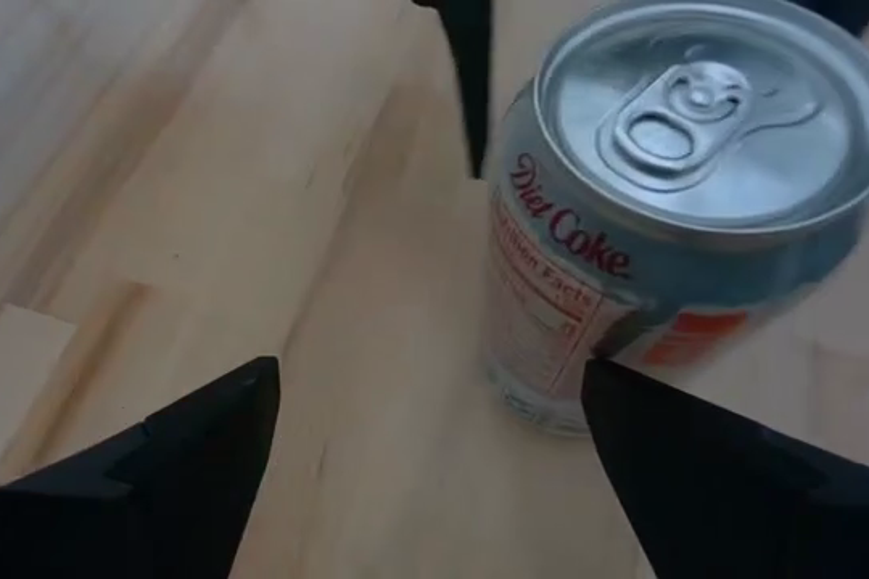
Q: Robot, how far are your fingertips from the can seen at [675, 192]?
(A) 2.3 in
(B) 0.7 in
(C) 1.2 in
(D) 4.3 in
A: (A) 2.3 in
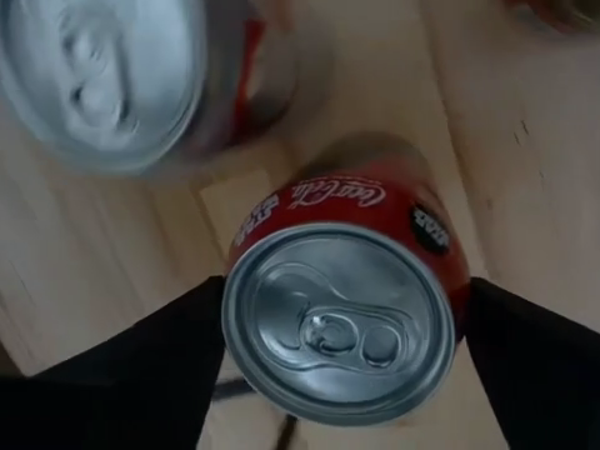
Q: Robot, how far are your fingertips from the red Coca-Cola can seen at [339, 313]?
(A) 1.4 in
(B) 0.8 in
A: (B) 0.8 in
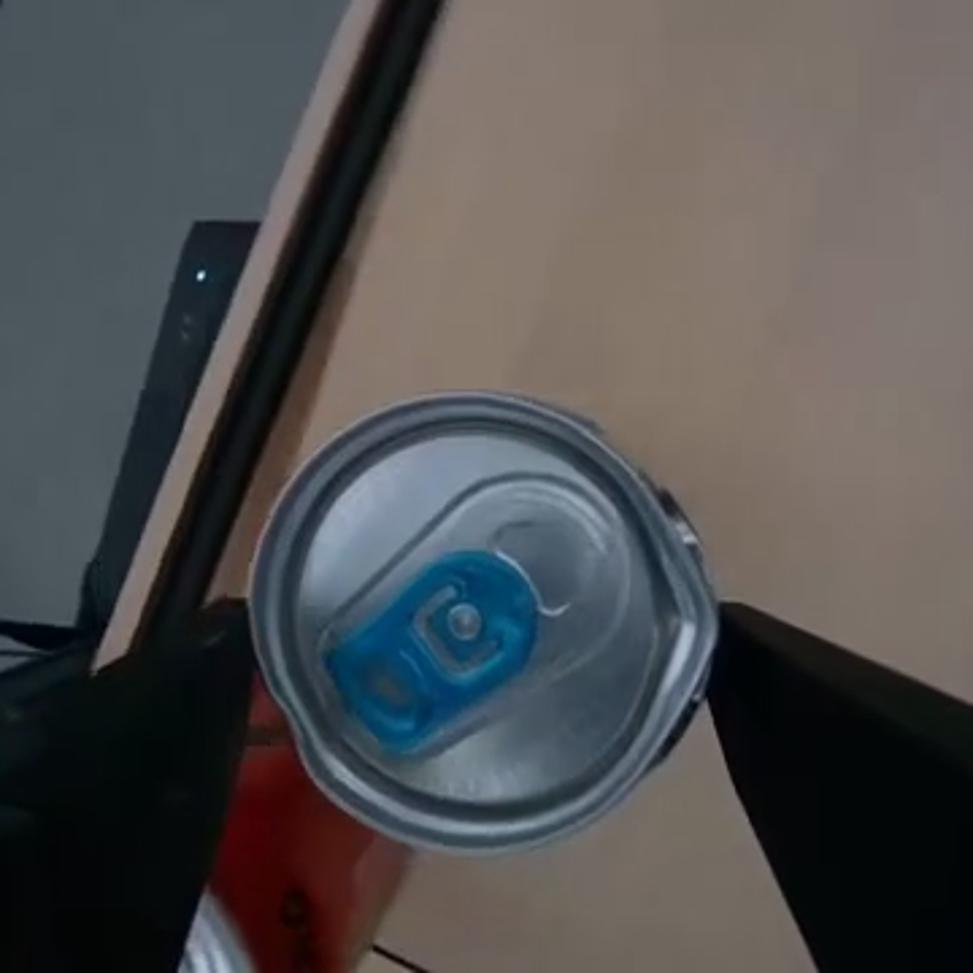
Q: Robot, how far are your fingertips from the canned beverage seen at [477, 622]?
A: 0.4 in.
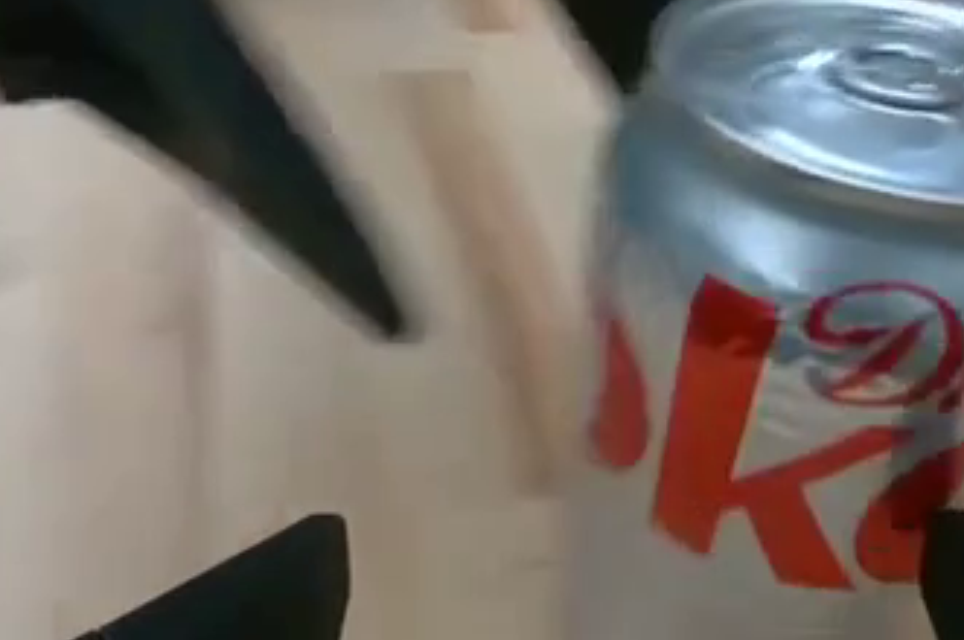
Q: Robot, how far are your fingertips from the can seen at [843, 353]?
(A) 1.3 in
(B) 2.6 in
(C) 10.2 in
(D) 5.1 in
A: (A) 1.3 in
